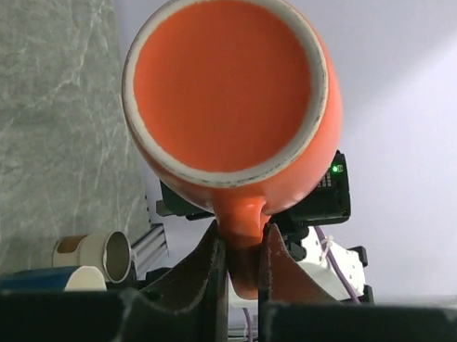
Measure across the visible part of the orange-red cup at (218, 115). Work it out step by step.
Real size ≈ 6.0 cm
Opposite edges: (159, 175), (310, 25)
Size in the image = sqrt((310 - 159)^2 + (175 - 25)^2) = 213 px
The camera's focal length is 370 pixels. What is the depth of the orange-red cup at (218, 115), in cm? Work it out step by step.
Depth = focal length * real size / size in the image = 370 * 6.0 / 213 = 10.4 cm
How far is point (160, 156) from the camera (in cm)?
10.0
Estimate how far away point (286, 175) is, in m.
0.101
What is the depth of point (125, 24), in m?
0.822
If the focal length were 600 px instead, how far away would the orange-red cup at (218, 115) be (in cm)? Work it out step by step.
Depth = focal length * real size / size in the image = 600 * 6.0 / 213 = 16.9 cm
